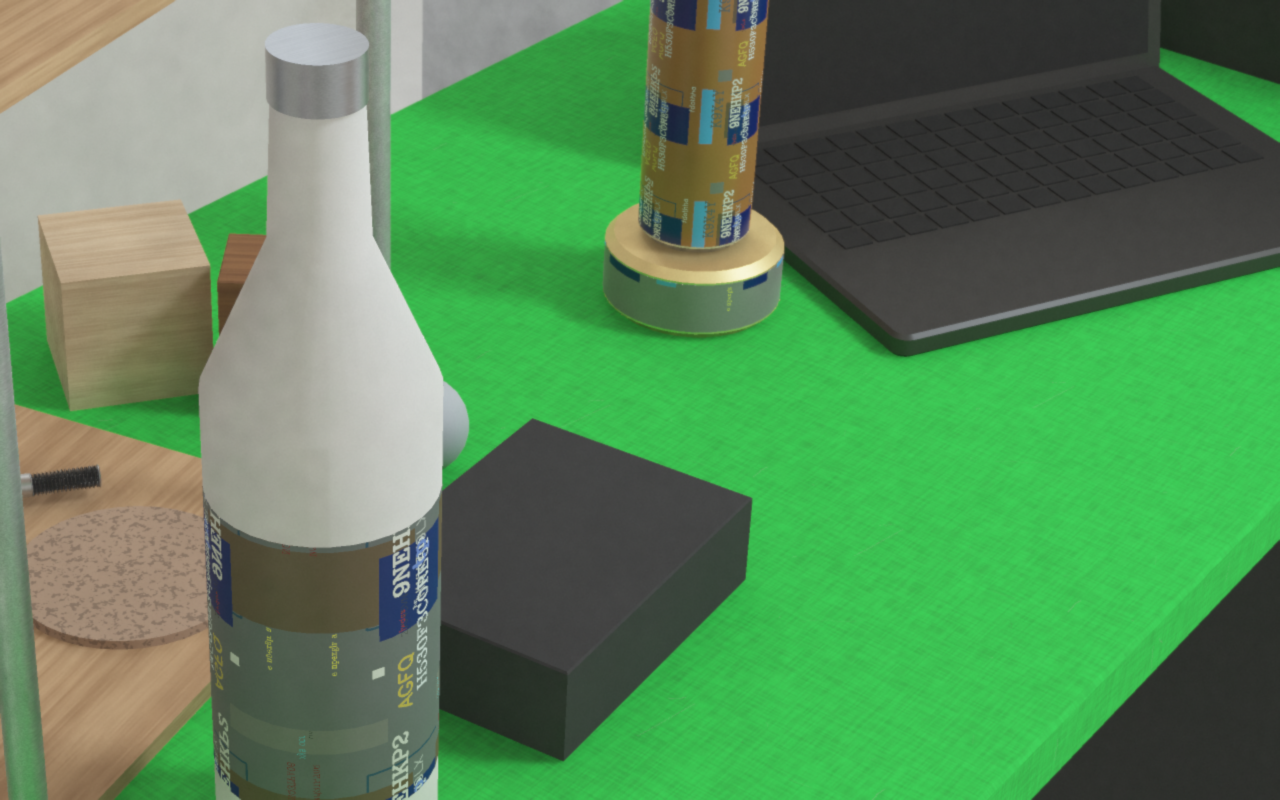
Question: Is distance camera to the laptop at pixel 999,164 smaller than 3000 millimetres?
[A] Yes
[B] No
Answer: A

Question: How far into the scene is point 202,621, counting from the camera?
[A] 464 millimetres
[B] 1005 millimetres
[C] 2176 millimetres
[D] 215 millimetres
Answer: B

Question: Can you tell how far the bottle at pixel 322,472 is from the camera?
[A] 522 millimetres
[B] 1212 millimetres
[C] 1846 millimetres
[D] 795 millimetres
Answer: D

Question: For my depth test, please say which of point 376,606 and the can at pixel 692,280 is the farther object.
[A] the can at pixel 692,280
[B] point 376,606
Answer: A

